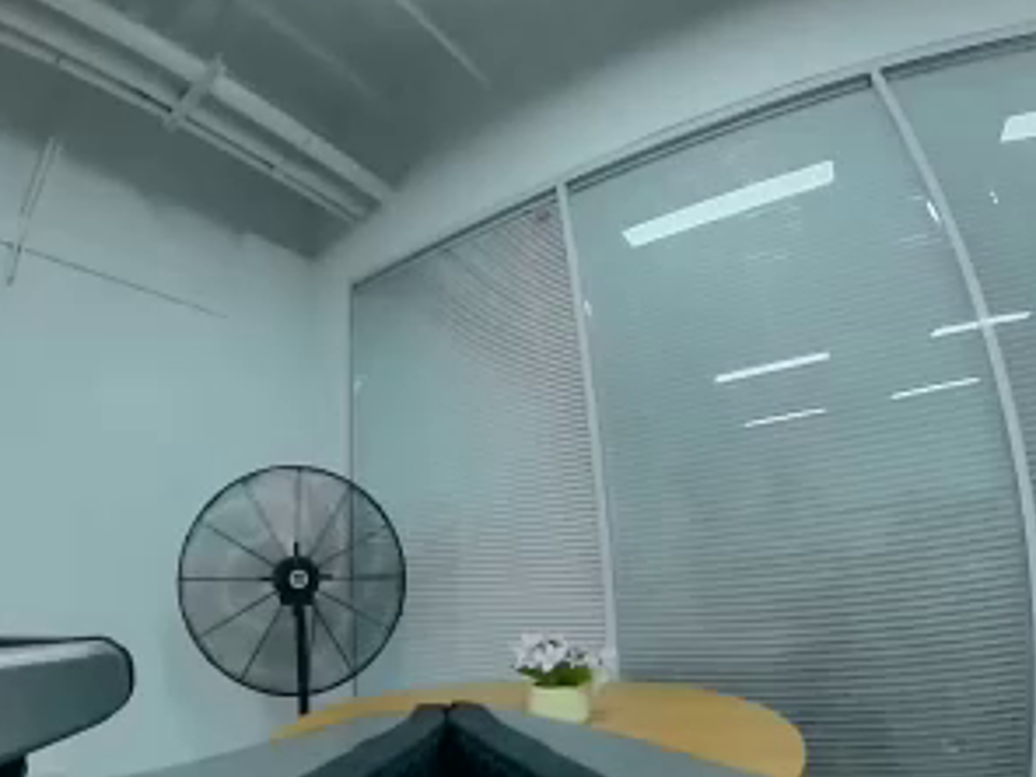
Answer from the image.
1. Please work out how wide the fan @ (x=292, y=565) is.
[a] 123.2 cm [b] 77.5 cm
b
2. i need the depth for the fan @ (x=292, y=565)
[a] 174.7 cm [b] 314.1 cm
a
